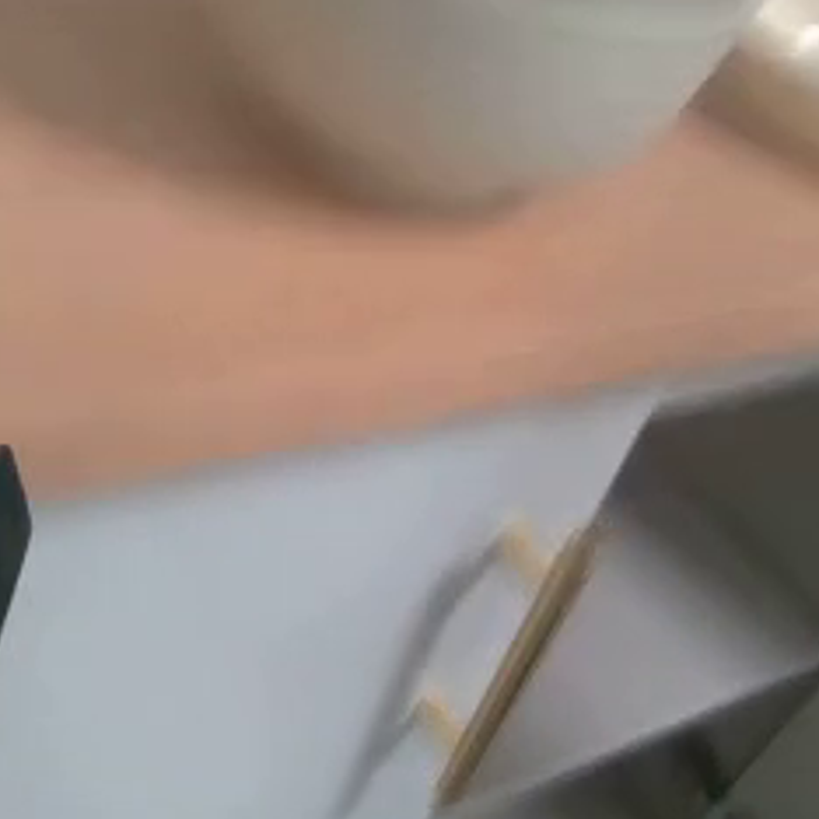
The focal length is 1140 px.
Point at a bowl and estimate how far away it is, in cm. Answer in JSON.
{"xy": [477, 29], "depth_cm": 19.7}
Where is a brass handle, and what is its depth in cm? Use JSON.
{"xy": [561, 568], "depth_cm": 32.5}
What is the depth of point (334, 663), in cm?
30.9
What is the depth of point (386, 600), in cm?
29.9
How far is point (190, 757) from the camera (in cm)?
30.2
